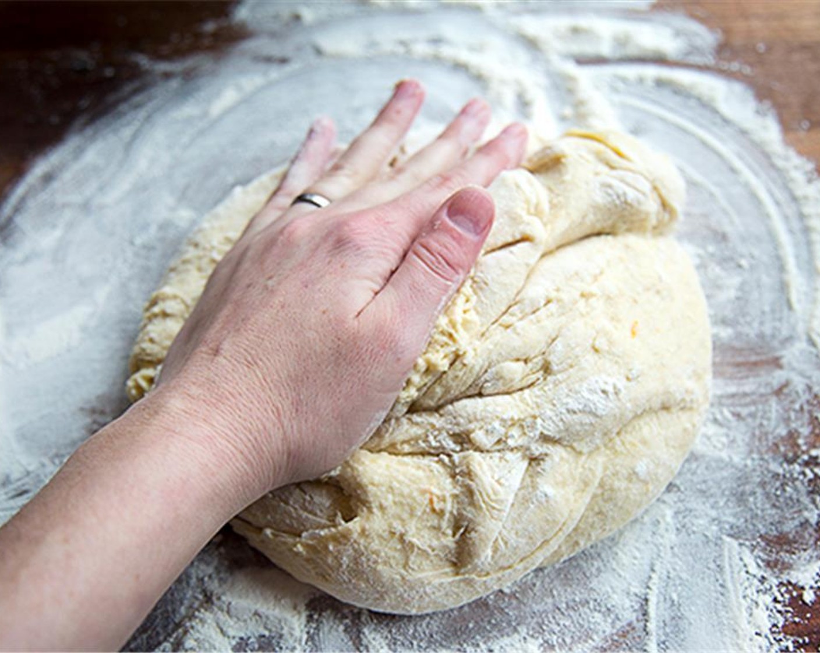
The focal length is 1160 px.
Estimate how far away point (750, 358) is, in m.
0.56
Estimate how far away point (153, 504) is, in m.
0.40
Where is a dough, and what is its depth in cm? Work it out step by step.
Position in the image: (501, 391)
Opposite edges: (279, 564), (677, 247)
Apparent size = √((677 - 279)² + (564 - 247)²) = 509 px
True size ≈ 21.0 cm
Depth = focal length · true size / apparent size = 1160 · 21.0 / 509 = 47.9 cm
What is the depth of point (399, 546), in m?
0.46
